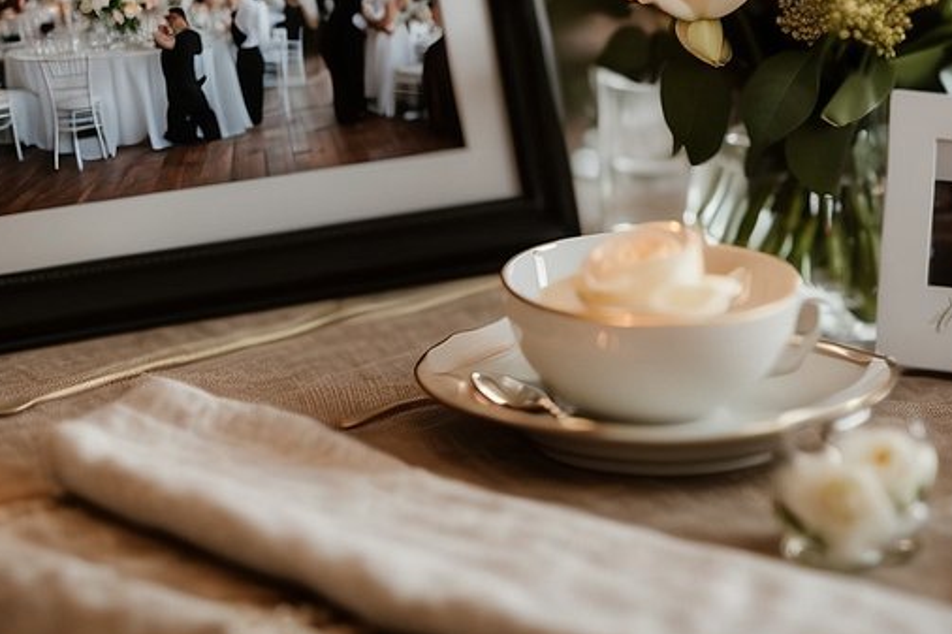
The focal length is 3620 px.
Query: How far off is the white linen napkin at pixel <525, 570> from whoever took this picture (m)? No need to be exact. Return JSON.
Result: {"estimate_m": 1.0}
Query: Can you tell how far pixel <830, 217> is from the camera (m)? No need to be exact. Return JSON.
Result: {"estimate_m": 1.3}
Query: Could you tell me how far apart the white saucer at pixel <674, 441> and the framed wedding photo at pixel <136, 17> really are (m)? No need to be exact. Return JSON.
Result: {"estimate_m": 0.3}
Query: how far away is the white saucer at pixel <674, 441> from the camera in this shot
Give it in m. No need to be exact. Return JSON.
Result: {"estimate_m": 1.1}
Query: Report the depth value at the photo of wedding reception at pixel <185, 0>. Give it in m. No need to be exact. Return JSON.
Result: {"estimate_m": 1.3}
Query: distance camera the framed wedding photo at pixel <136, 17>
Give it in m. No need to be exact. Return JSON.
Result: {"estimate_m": 1.3}
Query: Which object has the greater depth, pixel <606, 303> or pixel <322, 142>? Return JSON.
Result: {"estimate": "pixel <322, 142>"}
